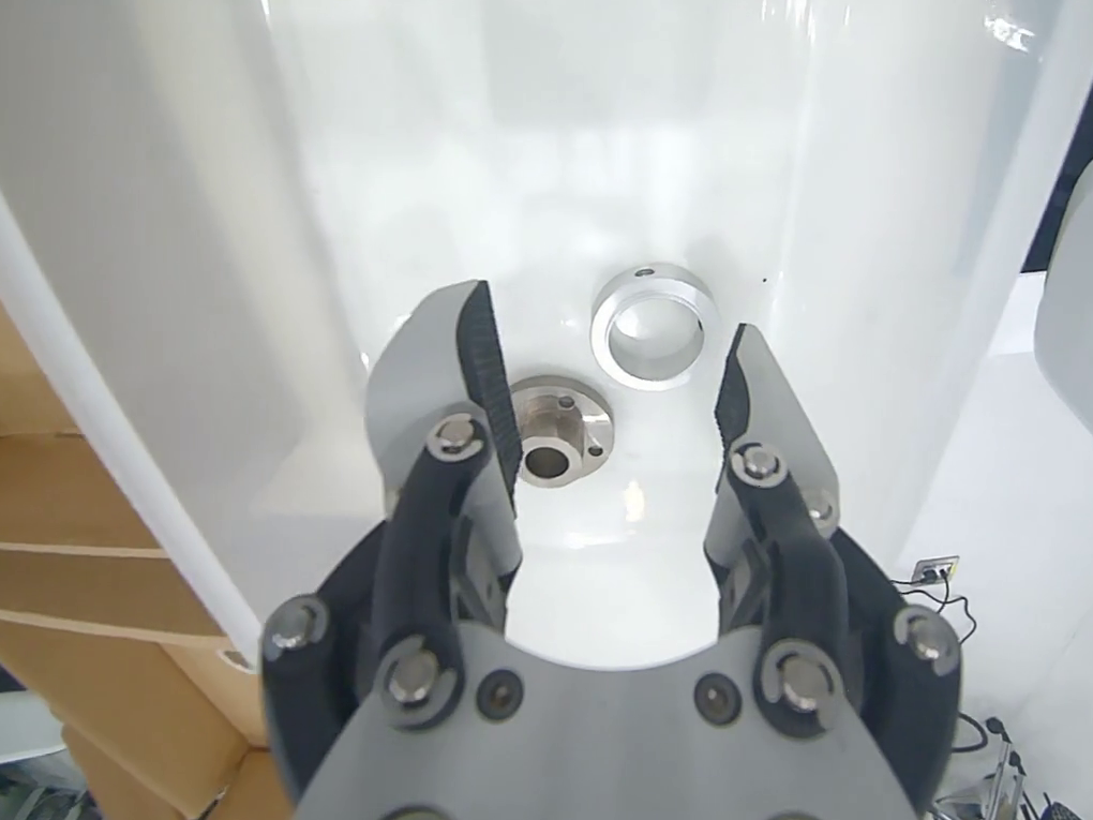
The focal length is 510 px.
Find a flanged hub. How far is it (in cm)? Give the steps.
Pixel: (557, 440)
Opposite edges: (559, 377), (570, 483)
Apparent span = √((570 − 559)² + (483 − 377)²) = 107 px
True span ≈ 4.5 cm
Distance from the camera = focal length × true span ÷ apparent span = 510 × 4.5 ÷ 107 = 21.4 cm
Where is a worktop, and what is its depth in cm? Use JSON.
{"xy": [626, 138], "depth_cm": 17.1}
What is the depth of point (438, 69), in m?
0.16
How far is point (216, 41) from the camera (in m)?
0.16
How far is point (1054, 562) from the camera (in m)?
1.60
